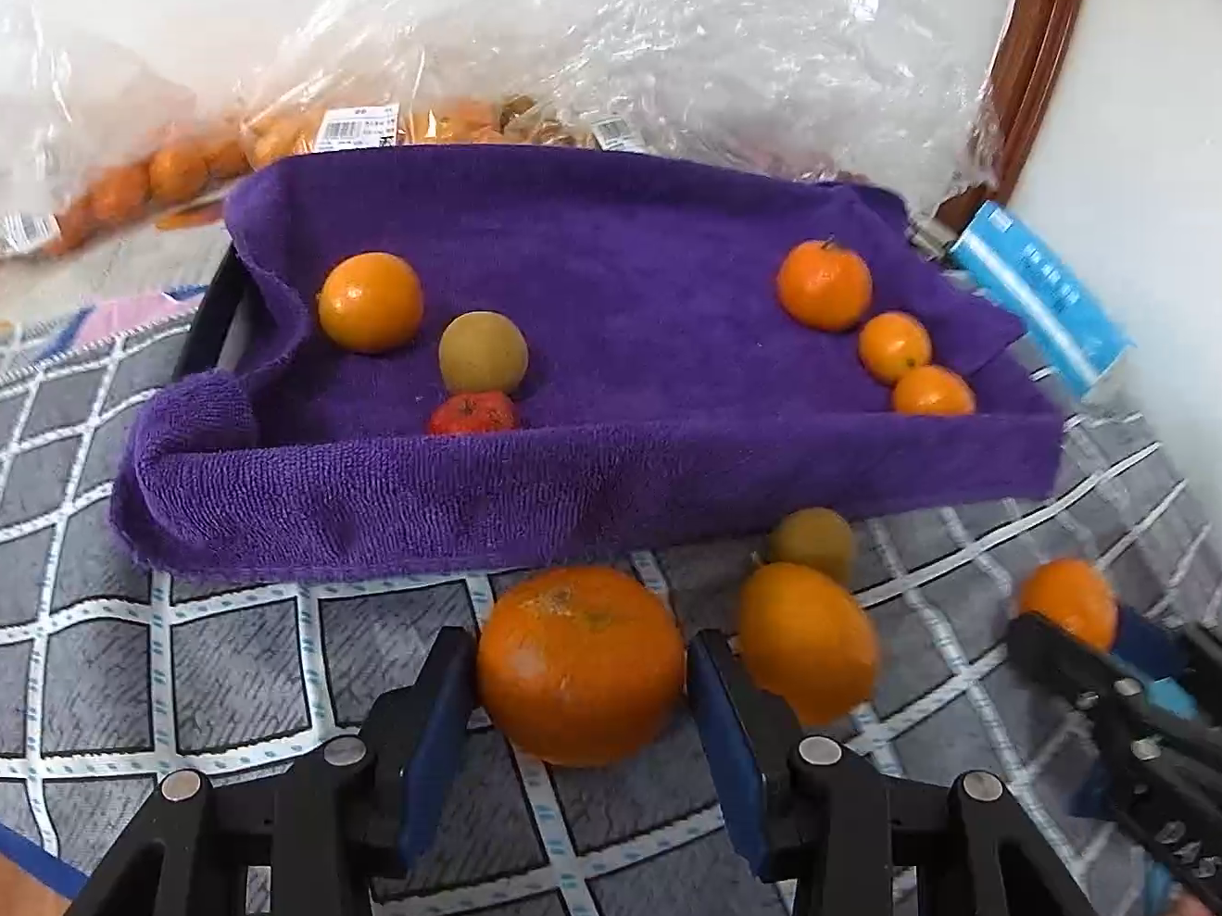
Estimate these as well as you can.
### Tell me which of the small red fruit near [464, 412] and the purple terry towel near [238, 479] is more distant from the lens.
the small red fruit

### Tell me the width of the large orange near [578, 650] in the real world.
3.9 cm

### What is the depth value of the large orange near [578, 650]?
9.8 cm

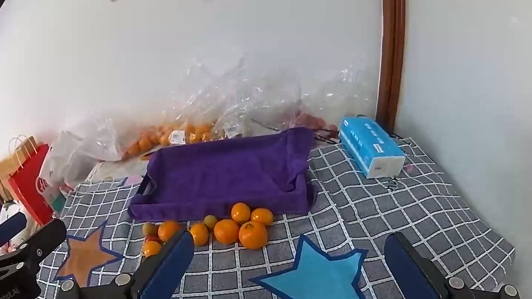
### Tell me which of the large orange fruit near [252, 233] and the purple towel near [191, 181] is more distant from the lens.
the purple towel

### Tell me the width of the large orange fruit near [252, 233] in the real world.
4.3 cm

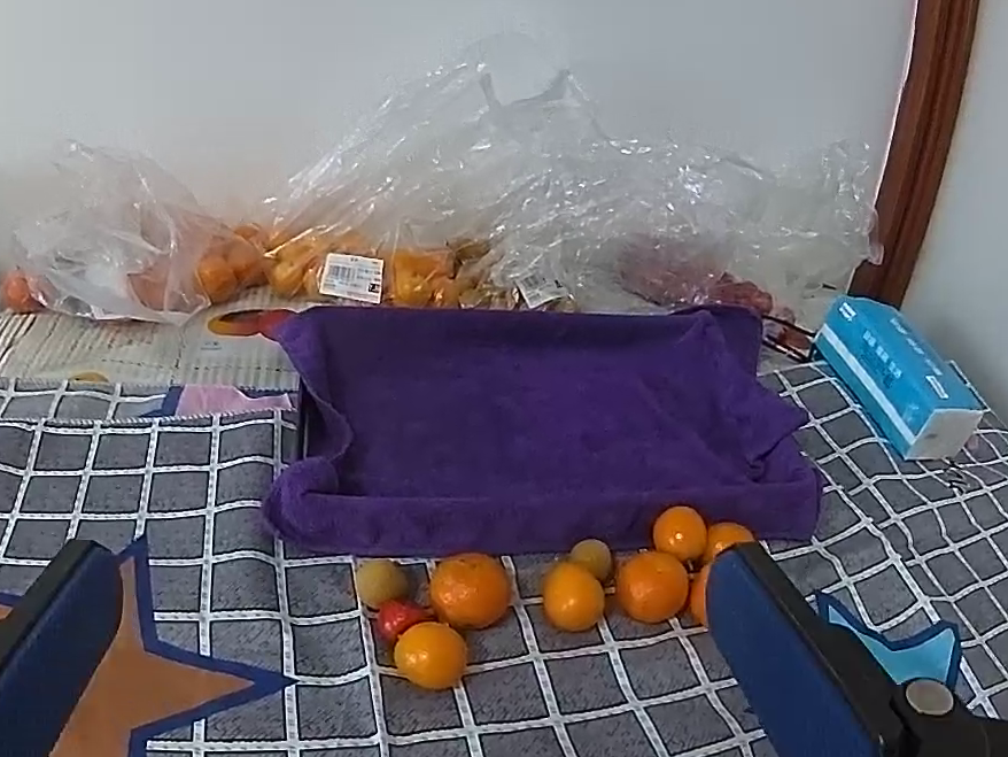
### Tell me which of the smooth orange near [470, 587] and the purple towel near [457, 431] is more distant from the lens.
the purple towel

### Tell me the width of the smooth orange near [470, 587] in the real world.
4.1 cm

